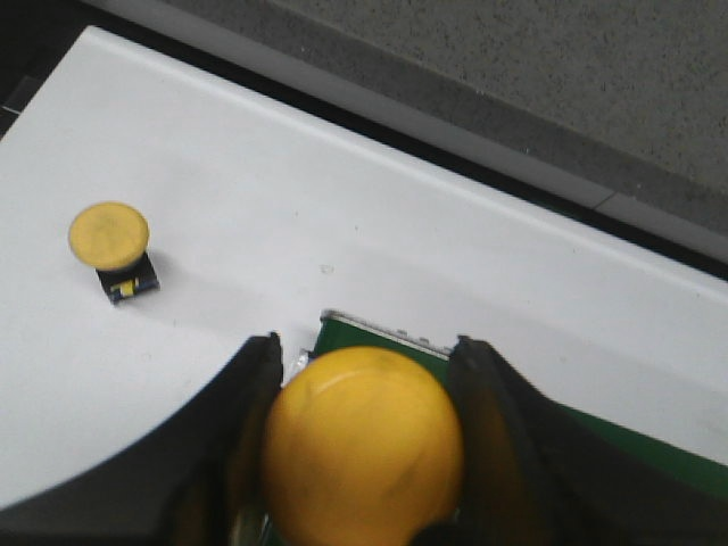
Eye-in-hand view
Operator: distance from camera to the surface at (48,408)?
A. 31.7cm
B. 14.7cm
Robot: A
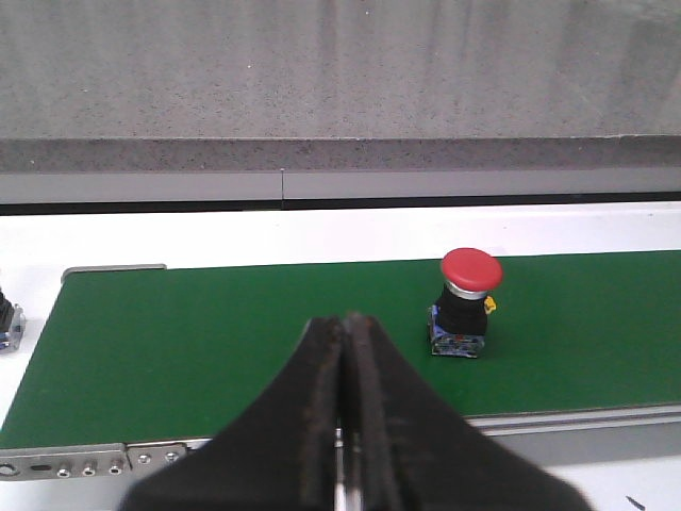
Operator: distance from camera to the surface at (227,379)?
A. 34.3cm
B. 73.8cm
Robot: A
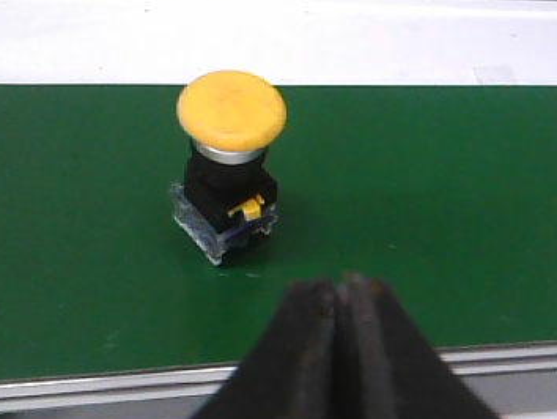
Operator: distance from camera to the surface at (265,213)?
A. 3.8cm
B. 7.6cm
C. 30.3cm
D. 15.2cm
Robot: C
